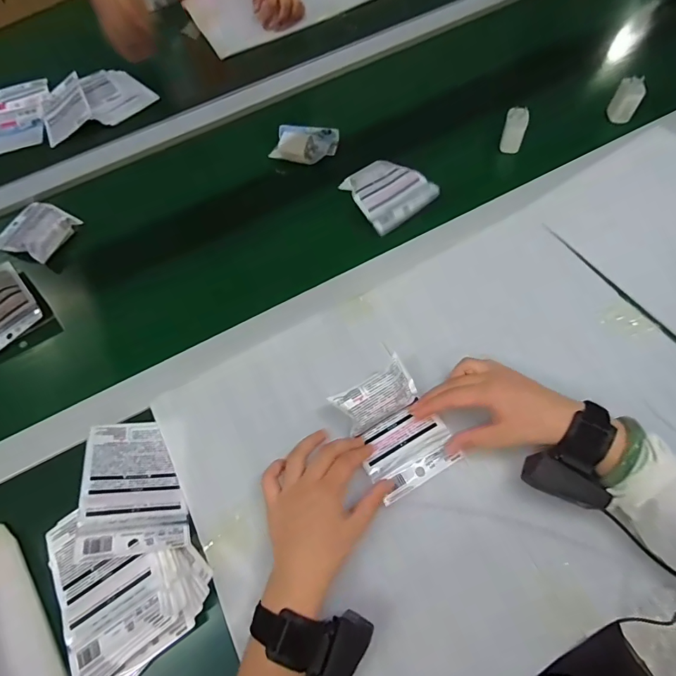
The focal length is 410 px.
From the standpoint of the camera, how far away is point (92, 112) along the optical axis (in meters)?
0.724

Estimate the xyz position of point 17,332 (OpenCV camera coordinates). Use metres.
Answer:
(-0.434, -0.008, 0.558)

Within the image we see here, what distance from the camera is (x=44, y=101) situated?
31.02 inches

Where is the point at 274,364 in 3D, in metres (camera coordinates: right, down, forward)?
(-0.074, 0.031, 0.484)

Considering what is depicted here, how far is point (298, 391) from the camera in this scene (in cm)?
47.9

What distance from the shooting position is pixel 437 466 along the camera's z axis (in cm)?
42.7

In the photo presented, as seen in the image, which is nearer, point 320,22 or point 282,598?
point 282,598

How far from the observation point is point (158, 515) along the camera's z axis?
16.30 inches

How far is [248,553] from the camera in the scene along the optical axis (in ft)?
1.351

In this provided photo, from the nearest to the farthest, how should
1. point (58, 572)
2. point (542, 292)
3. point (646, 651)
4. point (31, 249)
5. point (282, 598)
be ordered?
point (282, 598), point (58, 572), point (542, 292), point (31, 249), point (646, 651)

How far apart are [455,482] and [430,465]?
0.102 ft

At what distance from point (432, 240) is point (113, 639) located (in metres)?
0.559

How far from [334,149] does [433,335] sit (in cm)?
37.0

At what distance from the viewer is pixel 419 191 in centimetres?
56.6

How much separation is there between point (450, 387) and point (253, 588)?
275mm

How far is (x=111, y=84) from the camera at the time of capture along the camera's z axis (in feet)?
2.483

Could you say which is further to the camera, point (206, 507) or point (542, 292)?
point (542, 292)

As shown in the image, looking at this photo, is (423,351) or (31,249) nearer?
(423,351)

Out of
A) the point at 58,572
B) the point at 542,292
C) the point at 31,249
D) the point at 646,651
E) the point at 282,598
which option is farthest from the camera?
the point at 646,651

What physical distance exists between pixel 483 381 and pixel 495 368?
0.025 meters

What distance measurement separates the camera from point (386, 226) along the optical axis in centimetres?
56.2

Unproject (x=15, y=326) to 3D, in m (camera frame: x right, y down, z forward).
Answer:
(-0.437, -0.016, 0.559)

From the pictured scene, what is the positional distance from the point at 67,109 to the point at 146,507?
2.392 feet
